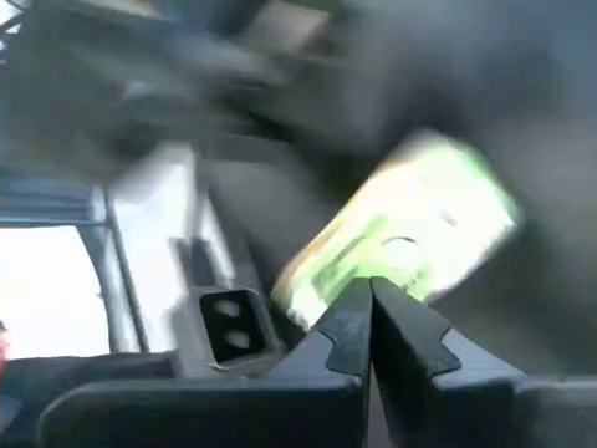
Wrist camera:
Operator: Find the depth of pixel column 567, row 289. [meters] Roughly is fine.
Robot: about 0.14m
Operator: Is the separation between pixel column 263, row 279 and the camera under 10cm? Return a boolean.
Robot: false
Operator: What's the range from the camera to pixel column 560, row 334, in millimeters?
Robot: about 145mm
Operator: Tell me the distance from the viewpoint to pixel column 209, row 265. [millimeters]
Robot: about 254mm
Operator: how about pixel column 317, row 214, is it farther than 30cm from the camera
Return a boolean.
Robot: false
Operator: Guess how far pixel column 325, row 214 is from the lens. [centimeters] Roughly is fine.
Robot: about 22cm
